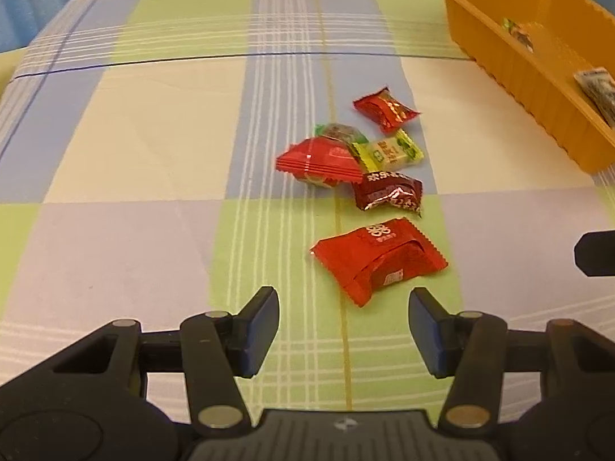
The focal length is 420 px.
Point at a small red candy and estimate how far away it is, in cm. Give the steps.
Pixel: (385, 108)
Edge pixels: (367, 94), (404, 126)
Size in the image = √((404 - 367)² + (126 - 94)²) = 49 px
Actual size ≈ 3.9 cm
Depth = focal length · actual size / size in the image = 420 · 3.9 / 49 = 33.4 cm
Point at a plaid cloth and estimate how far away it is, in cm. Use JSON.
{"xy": [158, 129], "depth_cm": 31.4}
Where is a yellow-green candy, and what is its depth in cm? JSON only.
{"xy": [388, 150], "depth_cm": 29.9}
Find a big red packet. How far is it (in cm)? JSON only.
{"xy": [380, 258], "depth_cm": 23.1}
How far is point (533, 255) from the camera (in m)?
0.27
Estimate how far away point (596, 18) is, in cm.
40.7
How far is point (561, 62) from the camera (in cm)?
42.4
